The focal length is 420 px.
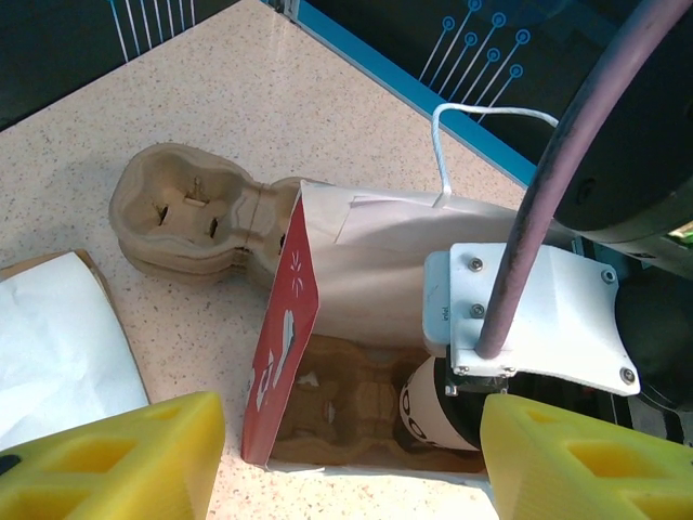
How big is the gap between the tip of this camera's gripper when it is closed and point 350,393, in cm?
28.0

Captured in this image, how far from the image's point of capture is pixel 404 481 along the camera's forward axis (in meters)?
0.38

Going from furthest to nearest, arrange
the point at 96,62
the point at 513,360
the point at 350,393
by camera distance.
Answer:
the point at 96,62 > the point at 350,393 > the point at 513,360

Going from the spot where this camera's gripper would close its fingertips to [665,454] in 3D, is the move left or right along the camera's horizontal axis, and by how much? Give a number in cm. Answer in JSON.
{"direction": "right", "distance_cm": 4.8}

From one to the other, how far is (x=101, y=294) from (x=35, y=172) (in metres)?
0.17

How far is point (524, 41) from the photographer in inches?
20.51

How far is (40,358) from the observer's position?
1.060 feet

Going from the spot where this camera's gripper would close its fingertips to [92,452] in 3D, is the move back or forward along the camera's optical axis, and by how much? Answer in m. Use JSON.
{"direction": "back", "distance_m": 0.023}

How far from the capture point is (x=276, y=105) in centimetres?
53.9

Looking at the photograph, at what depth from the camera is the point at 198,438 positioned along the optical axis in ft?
0.26

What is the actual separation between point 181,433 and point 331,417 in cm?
32.2

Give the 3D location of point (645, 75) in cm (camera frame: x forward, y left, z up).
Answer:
(8.7, -6.2, 3.8)

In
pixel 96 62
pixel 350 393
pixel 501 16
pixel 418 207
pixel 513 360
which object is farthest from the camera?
pixel 501 16

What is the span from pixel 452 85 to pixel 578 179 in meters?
0.58

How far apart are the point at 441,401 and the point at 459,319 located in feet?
0.39

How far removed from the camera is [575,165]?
3.20 inches

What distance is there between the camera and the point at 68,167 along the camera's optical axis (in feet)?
1.41

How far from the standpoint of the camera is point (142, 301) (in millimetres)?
392

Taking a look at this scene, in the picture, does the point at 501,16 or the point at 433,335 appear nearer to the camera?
the point at 433,335

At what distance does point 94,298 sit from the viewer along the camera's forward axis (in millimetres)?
347

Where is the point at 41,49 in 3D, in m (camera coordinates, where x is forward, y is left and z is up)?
(0.414, 0.303, 0.209)

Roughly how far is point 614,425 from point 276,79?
57.1cm

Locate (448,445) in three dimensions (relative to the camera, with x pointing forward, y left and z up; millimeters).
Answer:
(296, -72, -132)

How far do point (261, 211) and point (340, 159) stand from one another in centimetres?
19.7

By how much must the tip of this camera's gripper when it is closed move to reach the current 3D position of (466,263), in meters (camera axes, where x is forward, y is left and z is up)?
(0.077, -0.047, 0.032)

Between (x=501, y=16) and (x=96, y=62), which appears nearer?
(x=96, y=62)

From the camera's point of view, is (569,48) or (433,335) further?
(569,48)
